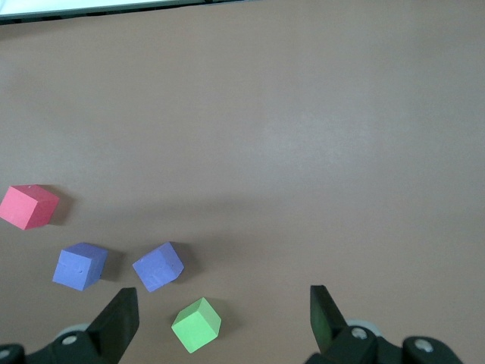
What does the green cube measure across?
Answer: Around 7.9 centimetres
